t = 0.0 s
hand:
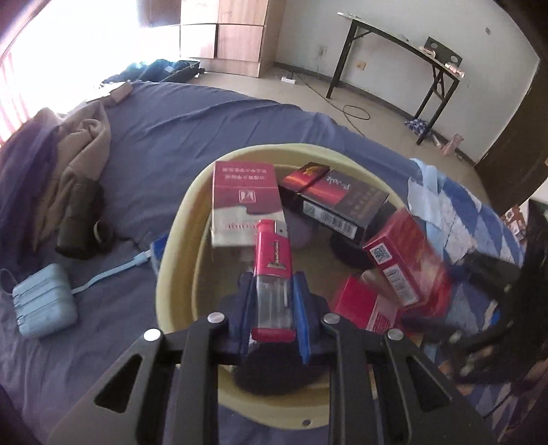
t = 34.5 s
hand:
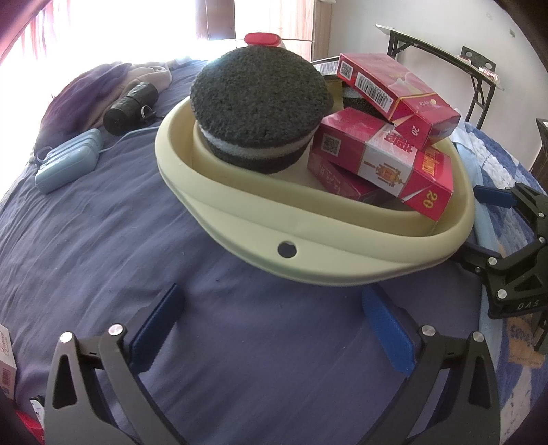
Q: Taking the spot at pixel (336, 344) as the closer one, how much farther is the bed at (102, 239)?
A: 0.034 metres.
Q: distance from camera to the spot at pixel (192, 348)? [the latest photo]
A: 0.096 metres.
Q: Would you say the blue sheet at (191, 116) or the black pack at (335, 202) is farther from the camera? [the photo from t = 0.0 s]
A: The blue sheet.
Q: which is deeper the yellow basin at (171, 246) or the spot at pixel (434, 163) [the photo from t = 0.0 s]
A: The spot at pixel (434, 163).
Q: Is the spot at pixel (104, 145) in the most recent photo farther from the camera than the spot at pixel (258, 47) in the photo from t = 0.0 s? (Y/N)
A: N.
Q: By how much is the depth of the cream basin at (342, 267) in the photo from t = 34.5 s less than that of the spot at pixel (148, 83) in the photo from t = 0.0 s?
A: 0.241 metres.
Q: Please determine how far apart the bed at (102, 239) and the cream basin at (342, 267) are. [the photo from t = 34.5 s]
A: 0.179 metres.
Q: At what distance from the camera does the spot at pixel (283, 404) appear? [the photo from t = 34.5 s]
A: 0.079 metres.
